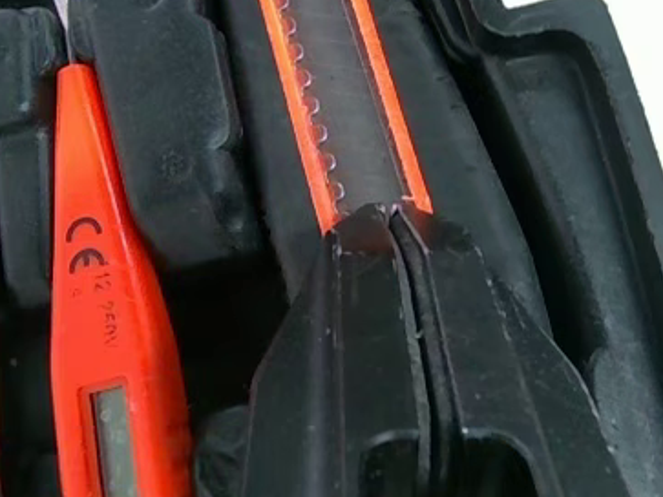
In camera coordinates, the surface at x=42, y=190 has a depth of 4.4 inches.
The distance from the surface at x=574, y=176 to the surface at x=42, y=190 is 3.1 inches.
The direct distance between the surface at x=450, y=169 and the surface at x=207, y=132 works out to 1.4 inches.
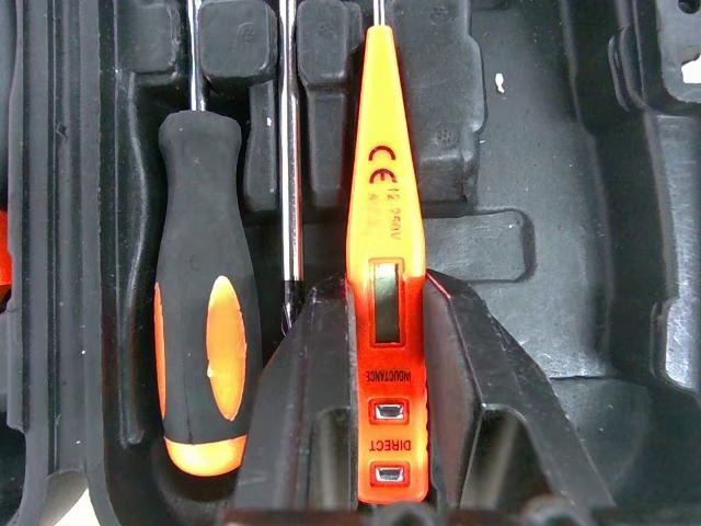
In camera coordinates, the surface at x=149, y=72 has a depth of 4.0 inches.
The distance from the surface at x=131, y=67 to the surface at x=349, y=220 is 2.5 inches.
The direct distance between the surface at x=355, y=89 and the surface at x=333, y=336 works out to 2.4 inches.
